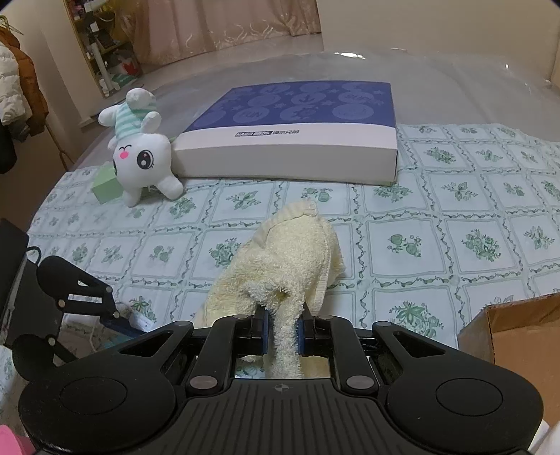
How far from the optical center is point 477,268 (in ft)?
0.725

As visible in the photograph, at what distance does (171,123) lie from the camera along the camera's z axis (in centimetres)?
62.6

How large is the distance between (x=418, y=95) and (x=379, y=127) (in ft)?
0.993

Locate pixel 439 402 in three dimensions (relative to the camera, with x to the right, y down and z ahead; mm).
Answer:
(38, 41, 44)

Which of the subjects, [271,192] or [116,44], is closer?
[271,192]

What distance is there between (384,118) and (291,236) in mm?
275

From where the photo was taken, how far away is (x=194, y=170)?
0.407 meters

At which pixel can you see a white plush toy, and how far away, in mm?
(143, 158), 350 mm

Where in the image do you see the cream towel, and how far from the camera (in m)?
[293,258], 0.144 m

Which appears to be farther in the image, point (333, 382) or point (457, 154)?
point (457, 154)

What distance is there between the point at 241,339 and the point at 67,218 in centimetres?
58.7

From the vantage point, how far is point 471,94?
19.01 inches

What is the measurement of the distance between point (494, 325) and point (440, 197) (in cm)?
18.3

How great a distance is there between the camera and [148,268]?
318mm

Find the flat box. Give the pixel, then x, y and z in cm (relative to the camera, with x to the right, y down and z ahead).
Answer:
(293, 133), at (1.8, -12.6, 34.5)

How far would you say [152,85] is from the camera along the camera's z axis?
121.1 cm

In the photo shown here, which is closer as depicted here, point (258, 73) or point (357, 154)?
point (357, 154)

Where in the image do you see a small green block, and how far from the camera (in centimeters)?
[107,187], 43.5 centimeters

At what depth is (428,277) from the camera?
0.231 m

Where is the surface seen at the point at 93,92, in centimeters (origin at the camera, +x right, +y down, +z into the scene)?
(-121.0, -90.0, 125.4)

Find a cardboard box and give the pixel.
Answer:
(525,330)

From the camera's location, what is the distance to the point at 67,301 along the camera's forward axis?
19.5 cm
